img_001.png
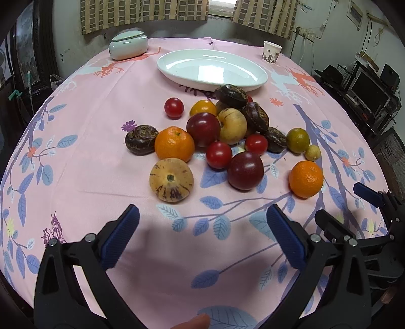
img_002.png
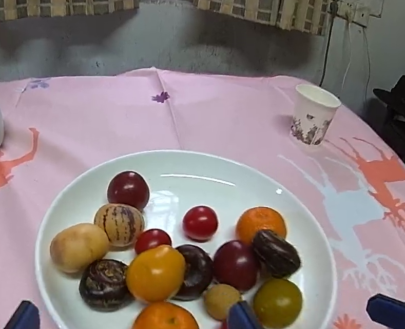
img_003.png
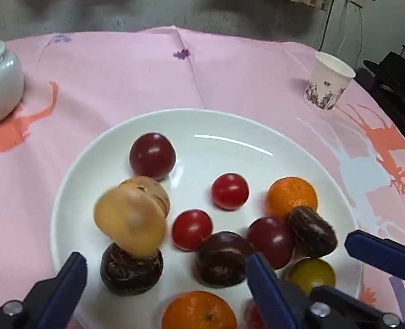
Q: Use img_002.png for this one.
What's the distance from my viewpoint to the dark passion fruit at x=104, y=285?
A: Depth: 20 cm.
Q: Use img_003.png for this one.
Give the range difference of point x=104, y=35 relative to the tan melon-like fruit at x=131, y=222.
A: 28 cm farther.
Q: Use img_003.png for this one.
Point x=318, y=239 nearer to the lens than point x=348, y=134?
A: Yep.
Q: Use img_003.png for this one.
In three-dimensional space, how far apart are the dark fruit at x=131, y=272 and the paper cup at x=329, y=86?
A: They're about 37 cm apart.
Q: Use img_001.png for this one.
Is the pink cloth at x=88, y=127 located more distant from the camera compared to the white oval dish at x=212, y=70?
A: Nope.
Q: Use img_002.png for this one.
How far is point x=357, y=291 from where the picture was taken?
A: Looks like 28 cm.
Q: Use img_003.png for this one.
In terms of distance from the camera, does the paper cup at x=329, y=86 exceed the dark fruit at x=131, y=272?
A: Yep.
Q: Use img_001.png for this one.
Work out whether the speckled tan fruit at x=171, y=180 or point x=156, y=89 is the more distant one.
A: Point x=156, y=89 sits farther back.
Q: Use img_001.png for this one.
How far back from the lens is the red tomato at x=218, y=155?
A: It's roughly 17 cm from the lens.
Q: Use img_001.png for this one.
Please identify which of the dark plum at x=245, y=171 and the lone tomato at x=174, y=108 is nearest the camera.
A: The dark plum sits closer.
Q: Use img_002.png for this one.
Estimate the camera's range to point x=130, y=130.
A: The camera is 42 cm from point x=130, y=130.
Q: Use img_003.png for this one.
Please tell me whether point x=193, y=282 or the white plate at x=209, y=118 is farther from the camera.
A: I'd go with the white plate at x=209, y=118.
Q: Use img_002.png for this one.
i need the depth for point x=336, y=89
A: Roughly 124 cm from the viewpoint.
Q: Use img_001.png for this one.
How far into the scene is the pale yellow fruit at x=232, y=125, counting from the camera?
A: It's roughly 18 cm from the lens.
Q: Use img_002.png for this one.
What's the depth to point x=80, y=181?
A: Depth: 28 cm.
